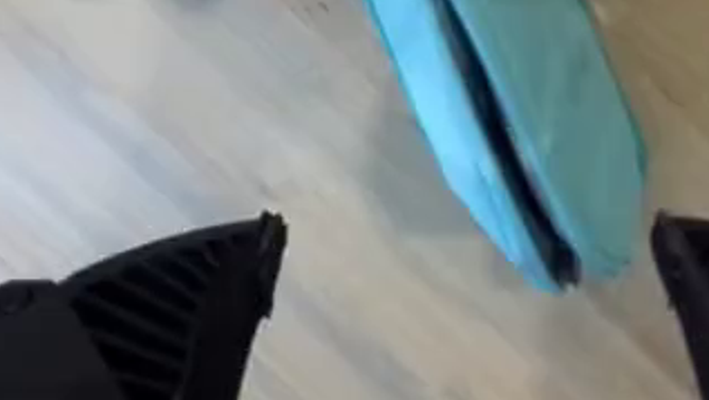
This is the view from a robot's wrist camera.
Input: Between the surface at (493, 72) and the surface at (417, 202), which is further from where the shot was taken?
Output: the surface at (417, 202)
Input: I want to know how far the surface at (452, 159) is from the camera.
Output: 294mm
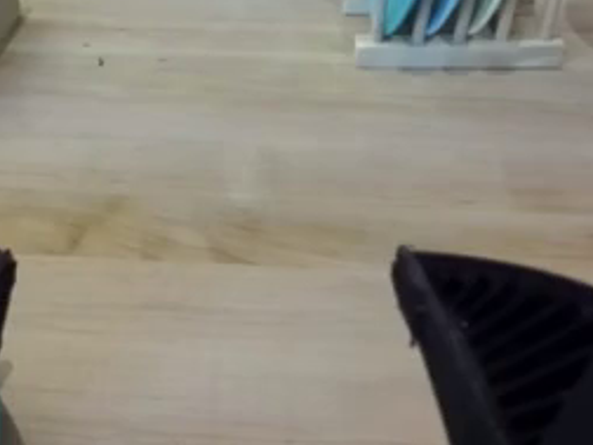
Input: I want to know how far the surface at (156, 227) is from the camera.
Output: 419mm
